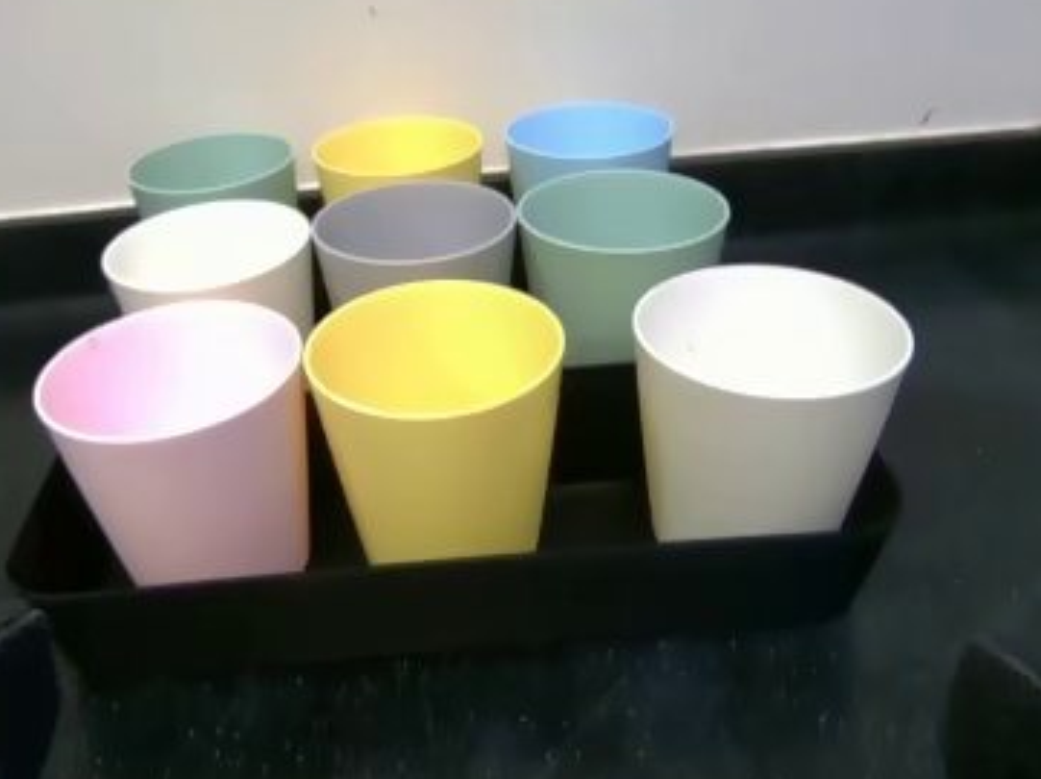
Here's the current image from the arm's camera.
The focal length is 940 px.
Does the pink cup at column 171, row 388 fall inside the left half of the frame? yes
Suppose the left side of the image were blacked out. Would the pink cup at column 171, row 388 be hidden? yes
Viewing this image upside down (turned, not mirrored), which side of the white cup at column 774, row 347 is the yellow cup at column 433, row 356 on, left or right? right
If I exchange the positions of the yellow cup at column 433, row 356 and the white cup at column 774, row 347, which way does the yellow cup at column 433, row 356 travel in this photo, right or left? right
